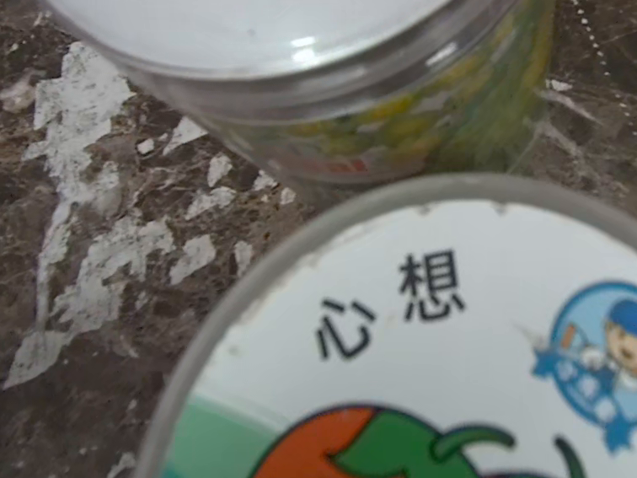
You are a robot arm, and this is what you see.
Query: I'd like the distance from the camera to the point at (181,189). (in metres)
Result: 0.192 m
Query: Give me the depth of the point at (534,40). (in metres)
Result: 0.094 m
Query: What's the distance from my viewpoint to the point at (198,153)? (in metres)
Result: 0.192 m
Query: How far from the camera would you say the point at (291,137) is? (in metres)
Result: 0.089 m
Query: Taking depth into account, what's the distance between the point at (181,189) and the point at (198,153)? (in metres)
Result: 0.011 m
